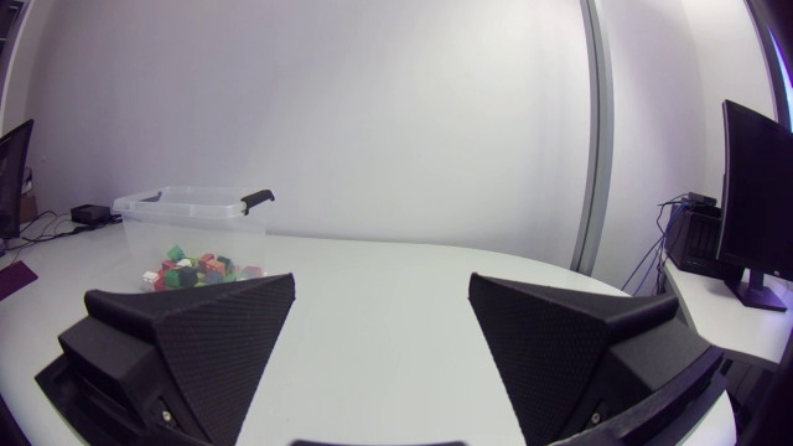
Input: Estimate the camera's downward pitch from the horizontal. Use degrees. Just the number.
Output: 14
